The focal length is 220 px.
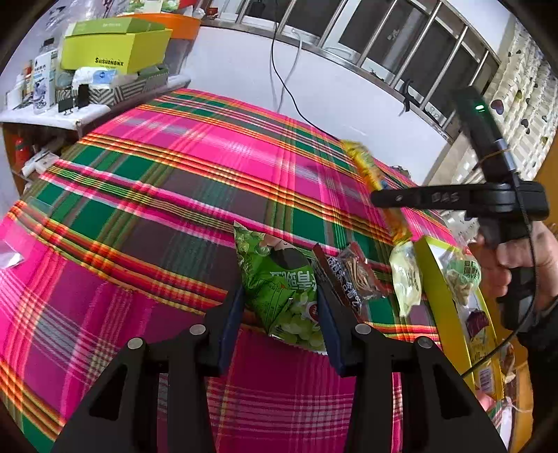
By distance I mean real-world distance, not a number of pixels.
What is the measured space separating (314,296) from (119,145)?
26.5 centimetres

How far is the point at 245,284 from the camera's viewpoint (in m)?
0.120

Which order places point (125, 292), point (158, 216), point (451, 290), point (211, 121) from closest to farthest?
point (125, 292), point (158, 216), point (451, 290), point (211, 121)

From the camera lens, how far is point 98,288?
0.100 meters

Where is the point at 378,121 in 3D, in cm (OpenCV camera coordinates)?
(35.4, -39.4, 61.5)

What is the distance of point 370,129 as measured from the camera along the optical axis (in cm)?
64.2

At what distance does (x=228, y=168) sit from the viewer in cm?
23.2

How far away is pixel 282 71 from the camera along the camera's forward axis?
0.543 m

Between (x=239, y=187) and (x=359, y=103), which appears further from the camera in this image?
(x=359, y=103)

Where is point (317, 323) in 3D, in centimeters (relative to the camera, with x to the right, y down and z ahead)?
(2.2, 4.9, 10.9)

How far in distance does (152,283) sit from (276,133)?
33.1 cm

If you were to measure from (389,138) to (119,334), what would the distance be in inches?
33.63

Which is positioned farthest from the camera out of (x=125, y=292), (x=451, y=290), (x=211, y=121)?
(x=211, y=121)

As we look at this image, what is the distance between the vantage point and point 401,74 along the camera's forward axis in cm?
48.5

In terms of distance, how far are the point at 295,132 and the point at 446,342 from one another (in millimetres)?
440

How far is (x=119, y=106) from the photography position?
11.21 inches

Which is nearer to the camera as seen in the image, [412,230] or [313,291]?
[313,291]

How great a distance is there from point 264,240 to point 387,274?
0.532 feet

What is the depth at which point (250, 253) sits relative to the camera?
0.126 m

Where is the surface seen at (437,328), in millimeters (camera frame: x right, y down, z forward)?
(192, 114, 186)

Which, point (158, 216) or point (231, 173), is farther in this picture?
point (231, 173)

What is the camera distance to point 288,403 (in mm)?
102

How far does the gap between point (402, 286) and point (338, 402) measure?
0.416 feet
